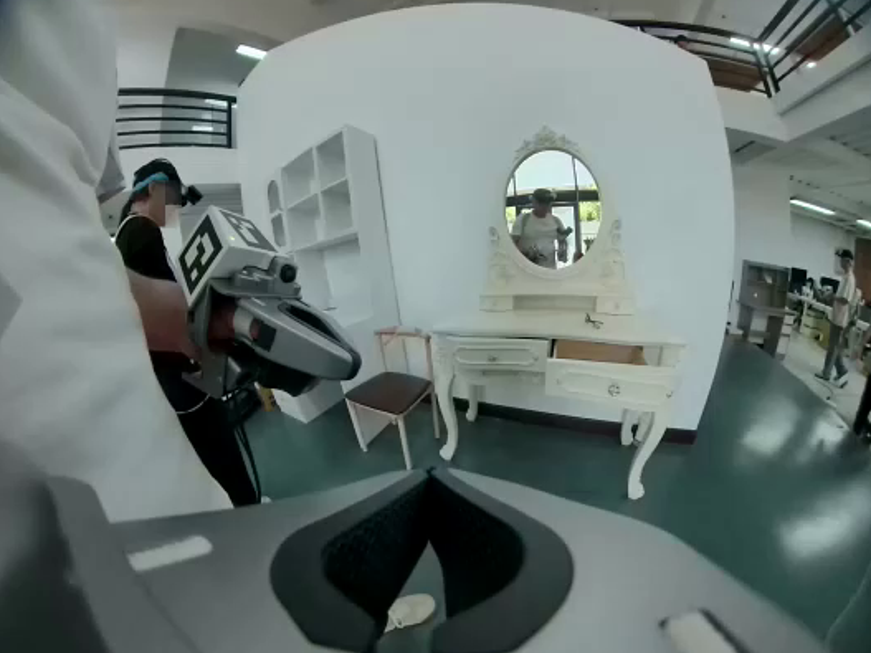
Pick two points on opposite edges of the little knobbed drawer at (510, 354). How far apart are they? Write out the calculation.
Actual size: about 36.4 cm
Edges: (453, 353), (547, 356)
Apparent size = sqrt((547 - 453)^2 + (356 - 353)^2) = 94 px
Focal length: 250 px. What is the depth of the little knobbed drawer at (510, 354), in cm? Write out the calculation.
Depth = focal length * actual size / apparent size = 250 * 36.4 / 94 = 96.8 cm
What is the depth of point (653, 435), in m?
0.758
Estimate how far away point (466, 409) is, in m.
1.749
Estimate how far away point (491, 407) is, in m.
1.655
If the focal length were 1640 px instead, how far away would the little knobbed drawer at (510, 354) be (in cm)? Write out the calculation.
Depth = focal length * actual size / apparent size = 1640 * 36.4 / 94 = 635.1 cm
